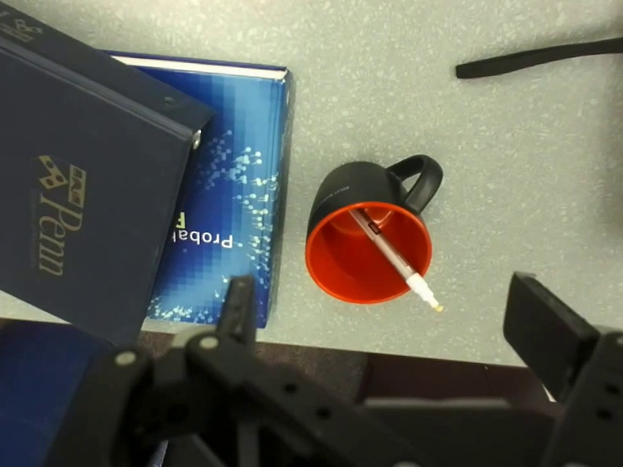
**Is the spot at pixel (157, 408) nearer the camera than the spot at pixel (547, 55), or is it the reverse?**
spot at pixel (157, 408)

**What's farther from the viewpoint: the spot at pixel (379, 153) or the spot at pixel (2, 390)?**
spot at pixel (2, 390)

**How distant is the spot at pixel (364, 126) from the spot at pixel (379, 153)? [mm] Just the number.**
27

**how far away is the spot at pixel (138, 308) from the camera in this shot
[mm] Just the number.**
391

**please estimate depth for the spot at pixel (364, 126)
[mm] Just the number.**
377

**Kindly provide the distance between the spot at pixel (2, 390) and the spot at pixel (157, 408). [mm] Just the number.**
1424

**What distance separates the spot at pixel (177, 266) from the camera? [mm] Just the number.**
411

